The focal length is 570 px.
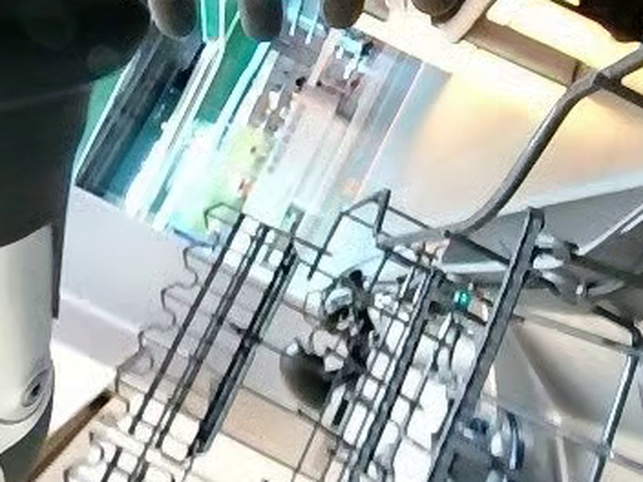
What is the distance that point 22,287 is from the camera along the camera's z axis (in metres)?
0.099

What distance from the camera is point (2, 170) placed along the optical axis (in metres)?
0.061

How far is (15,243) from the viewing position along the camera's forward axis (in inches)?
3.33

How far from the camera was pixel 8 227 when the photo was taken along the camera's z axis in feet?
0.258

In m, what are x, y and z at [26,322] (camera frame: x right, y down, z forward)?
(-0.058, 0.016, 0.108)

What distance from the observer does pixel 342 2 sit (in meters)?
0.183

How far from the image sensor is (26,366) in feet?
0.391

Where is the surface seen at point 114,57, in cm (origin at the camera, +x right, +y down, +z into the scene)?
(-2.1, -1.8, 5.5)

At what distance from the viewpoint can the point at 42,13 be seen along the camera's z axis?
0.171ft

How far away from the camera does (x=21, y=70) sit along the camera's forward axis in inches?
2.01

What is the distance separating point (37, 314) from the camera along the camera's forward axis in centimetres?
11.0
